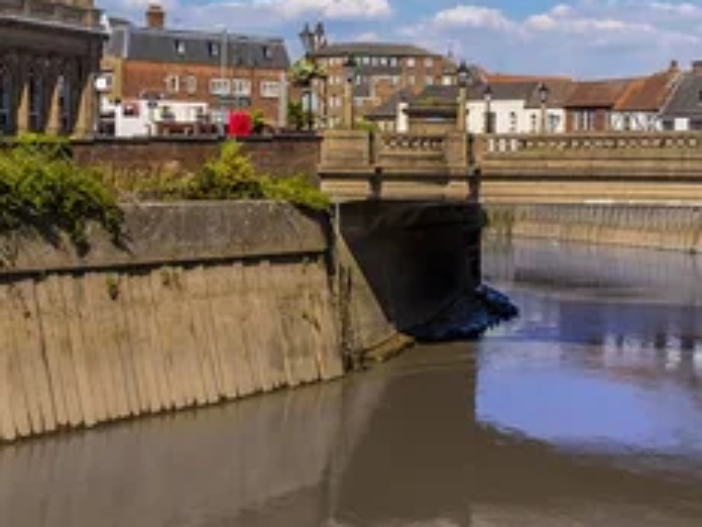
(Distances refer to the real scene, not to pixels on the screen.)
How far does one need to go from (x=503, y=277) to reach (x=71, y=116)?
2108cm

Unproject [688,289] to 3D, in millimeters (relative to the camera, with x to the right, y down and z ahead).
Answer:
(14194, 1086, 60108)

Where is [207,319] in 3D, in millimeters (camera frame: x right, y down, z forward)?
(-3390, 1325, 33968)

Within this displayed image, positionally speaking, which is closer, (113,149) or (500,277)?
(113,149)

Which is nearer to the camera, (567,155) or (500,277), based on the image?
(567,155)

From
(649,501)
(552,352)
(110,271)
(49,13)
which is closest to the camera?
(649,501)

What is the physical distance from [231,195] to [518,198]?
755 cm

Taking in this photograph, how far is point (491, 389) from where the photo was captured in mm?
35698

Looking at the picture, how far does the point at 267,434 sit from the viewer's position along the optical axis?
101 ft

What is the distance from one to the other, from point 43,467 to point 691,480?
12181mm

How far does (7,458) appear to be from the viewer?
27337 mm

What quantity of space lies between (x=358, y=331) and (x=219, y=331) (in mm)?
5906

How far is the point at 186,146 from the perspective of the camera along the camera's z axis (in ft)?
126

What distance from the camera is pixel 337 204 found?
3871cm

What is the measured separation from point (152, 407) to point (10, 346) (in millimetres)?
3782

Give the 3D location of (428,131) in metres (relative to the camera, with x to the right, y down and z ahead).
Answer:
(2.19, -3.72, 40.65)

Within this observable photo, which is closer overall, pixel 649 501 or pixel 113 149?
pixel 649 501

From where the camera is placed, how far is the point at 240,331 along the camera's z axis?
114 feet

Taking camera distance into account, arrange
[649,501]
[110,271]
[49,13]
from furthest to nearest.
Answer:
[49,13] → [110,271] → [649,501]

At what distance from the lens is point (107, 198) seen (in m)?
32.3

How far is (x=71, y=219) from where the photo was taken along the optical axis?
3152 centimetres

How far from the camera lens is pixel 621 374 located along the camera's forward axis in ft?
126

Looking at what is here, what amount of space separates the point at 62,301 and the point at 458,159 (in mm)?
11908
